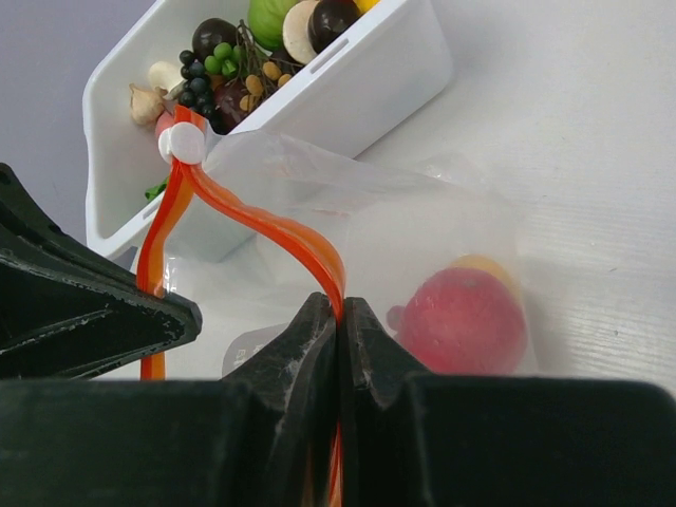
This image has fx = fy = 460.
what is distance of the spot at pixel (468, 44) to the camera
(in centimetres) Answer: Somewhere near 46.5 centimetres.
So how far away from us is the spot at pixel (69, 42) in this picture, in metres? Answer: 0.651 metres from the camera.
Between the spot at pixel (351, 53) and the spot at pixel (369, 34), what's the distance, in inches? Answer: About 0.7 inches, straight-line.
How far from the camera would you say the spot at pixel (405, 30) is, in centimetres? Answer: Roughly 36.8 centimetres.
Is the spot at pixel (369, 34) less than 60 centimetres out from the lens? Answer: yes
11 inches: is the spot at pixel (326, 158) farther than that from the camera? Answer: yes
